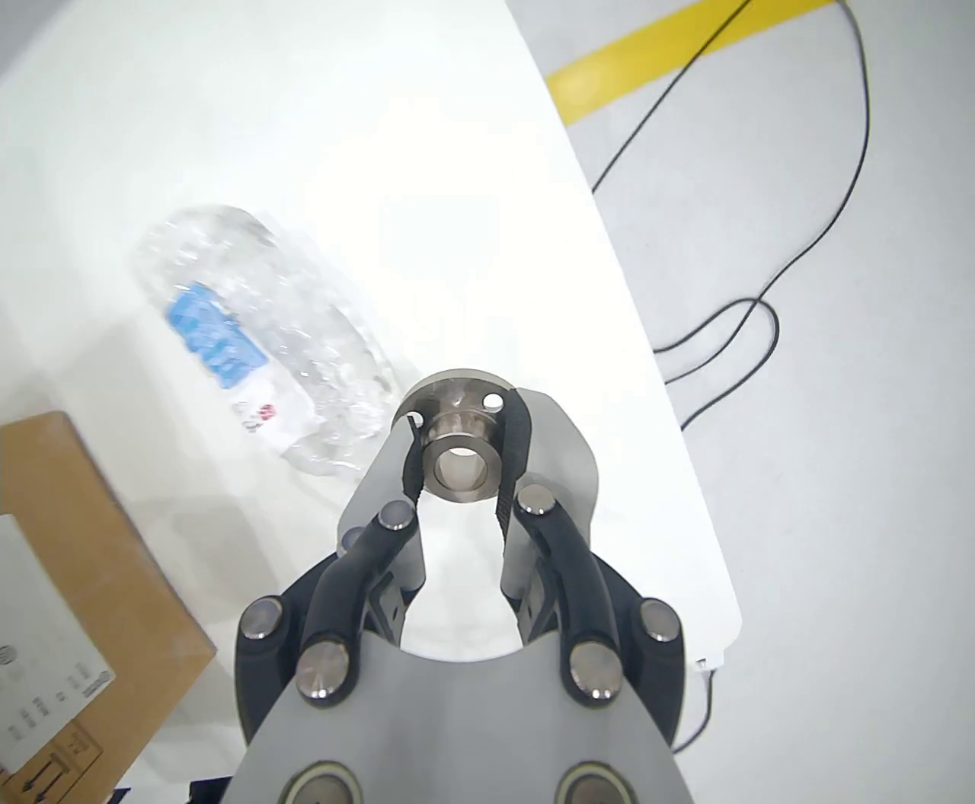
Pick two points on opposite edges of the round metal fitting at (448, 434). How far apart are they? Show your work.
Physical size: about 4.6 cm
Edges: (441, 497), (456, 369)
Apparent size = sqrt((456 - 441)^2 + (497 - 369)^2) = 129 px
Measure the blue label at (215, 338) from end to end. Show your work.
Physical size: about 4.8 cm
Edges: (180, 295), (246, 375)
Apparent size = sqrt((246 - 180)^2 + (375 - 295)^2) = 104 px
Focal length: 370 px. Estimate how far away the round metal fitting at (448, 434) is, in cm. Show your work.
Depth = focal length * physical size / apparent size = 370 * 4.6 / 129 = 13.2 cm
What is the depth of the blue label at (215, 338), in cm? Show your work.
Depth = focal length * physical size / apparent size = 370 * 4.8 / 104 = 17.1 cm
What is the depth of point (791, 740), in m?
0.911
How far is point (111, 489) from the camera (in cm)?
27.5
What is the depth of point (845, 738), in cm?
89.1
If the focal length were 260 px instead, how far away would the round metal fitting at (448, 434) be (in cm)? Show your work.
Depth = focal length * physical size / apparent size = 260 * 4.6 / 129 = 9.3 cm
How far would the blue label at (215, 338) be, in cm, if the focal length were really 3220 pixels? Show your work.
Depth = focal length * physical size / apparent size = 3220 * 4.8 / 104 = 148.6 cm
